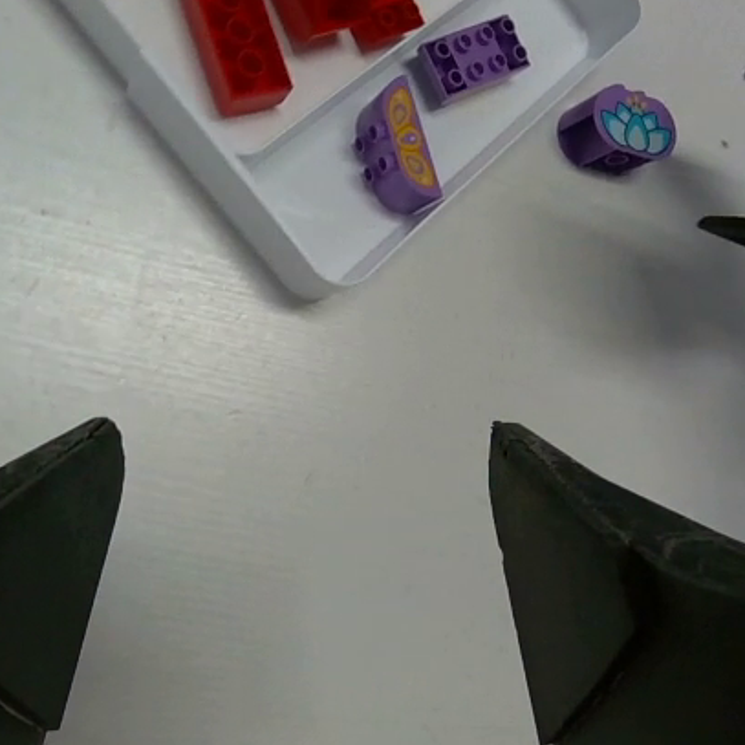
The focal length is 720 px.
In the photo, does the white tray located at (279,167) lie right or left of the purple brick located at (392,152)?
left

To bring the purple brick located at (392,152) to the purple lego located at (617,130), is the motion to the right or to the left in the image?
right

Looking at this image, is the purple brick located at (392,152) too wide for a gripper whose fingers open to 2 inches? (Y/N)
N

